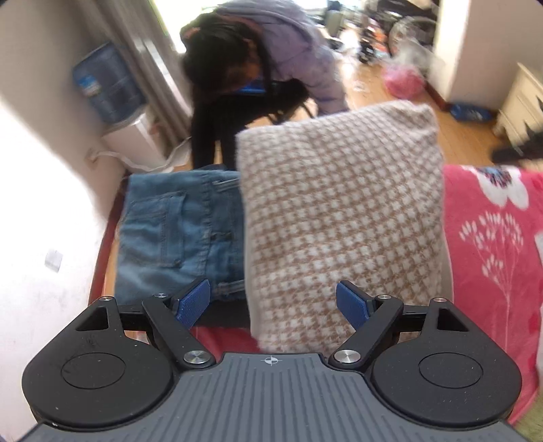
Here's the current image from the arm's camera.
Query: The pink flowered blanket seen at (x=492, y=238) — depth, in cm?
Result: 37.8cm from the camera.
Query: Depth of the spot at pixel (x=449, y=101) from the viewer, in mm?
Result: Approximately 1136mm.
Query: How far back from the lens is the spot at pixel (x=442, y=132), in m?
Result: Depth: 1.123m.
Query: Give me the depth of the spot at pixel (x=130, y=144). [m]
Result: 1.092m or so.
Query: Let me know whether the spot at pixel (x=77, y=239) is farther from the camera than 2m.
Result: Nope.
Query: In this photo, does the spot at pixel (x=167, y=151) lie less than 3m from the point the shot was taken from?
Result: Yep.
